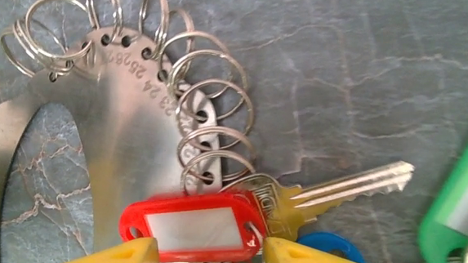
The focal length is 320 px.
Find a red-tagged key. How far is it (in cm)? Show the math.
Position in the image: (198, 228)
Opposite edges: (191, 196), (194, 261)
Span in the image = sqrt((194 - 191)**2 + (261 - 196)**2) = 65 px
True span ~ 2.1 cm
Depth = focal length * true span / span in the image = 320 * 2.1 / 65 = 10.3 cm
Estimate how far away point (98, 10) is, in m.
0.117
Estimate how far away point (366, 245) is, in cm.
8.7
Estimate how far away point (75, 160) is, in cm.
12.3
